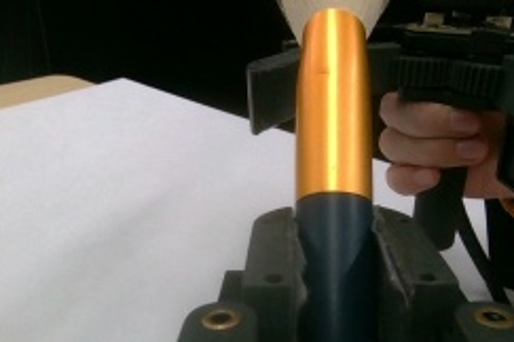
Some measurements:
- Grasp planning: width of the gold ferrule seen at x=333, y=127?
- Approximately 0.6 in.
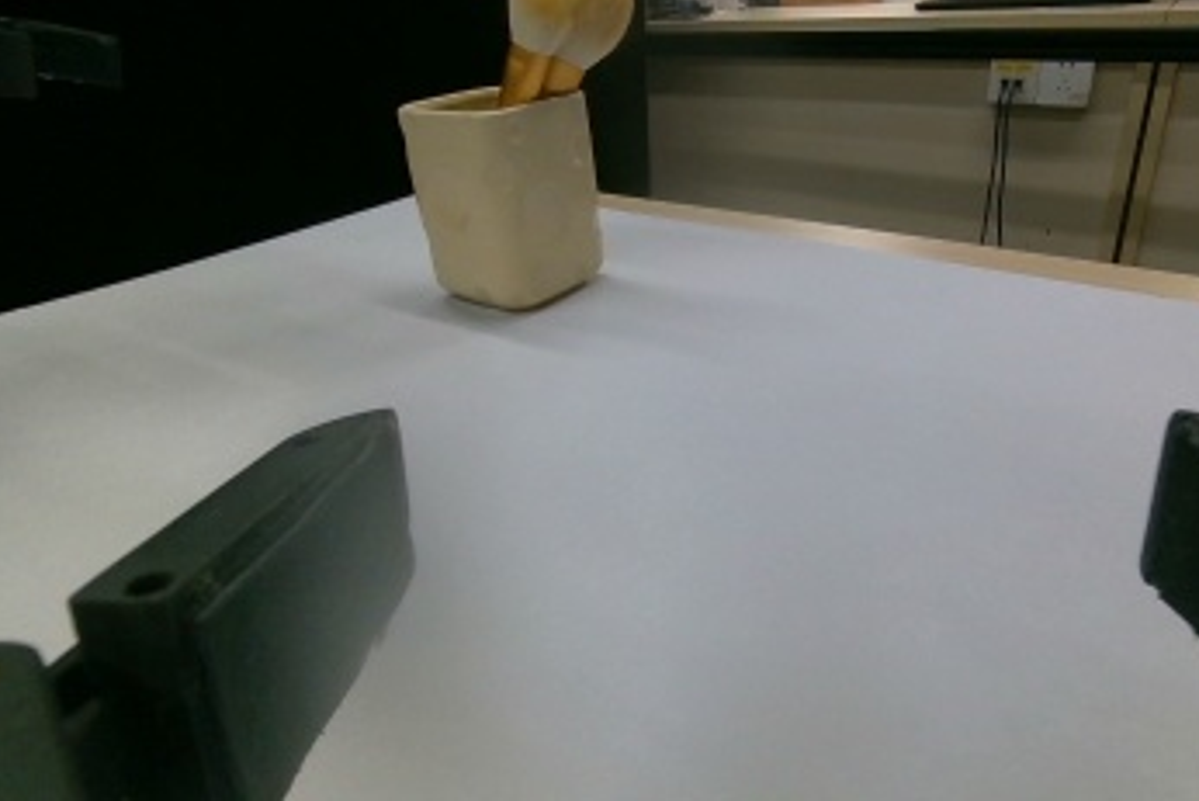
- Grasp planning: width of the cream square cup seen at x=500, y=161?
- Approximately 3.7 in.
